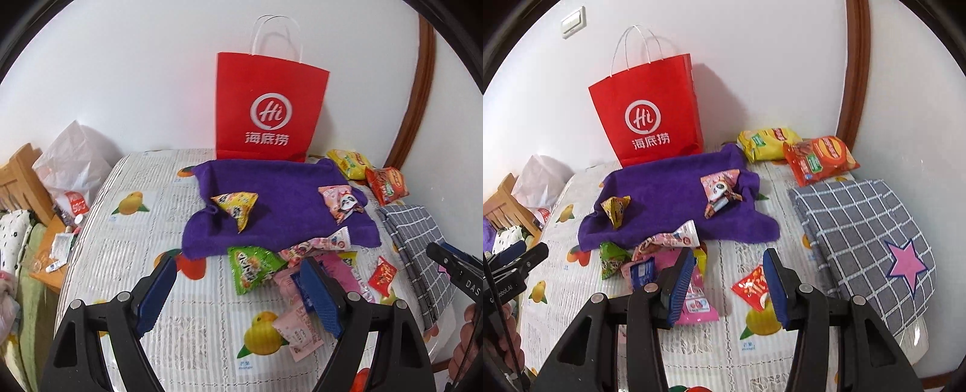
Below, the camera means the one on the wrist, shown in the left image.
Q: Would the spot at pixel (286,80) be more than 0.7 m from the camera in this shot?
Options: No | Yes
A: No
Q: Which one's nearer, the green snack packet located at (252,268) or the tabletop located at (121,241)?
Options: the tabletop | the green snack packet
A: the green snack packet
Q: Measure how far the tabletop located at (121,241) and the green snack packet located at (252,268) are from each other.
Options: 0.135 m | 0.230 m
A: 0.230 m
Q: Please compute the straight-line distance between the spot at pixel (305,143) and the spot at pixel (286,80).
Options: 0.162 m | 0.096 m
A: 0.162 m
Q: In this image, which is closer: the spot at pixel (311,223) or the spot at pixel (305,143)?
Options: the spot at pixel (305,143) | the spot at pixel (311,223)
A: the spot at pixel (311,223)
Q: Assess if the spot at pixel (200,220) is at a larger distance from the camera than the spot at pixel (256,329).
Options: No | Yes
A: Yes
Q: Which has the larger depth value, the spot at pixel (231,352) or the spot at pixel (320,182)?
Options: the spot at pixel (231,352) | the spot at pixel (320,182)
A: the spot at pixel (320,182)
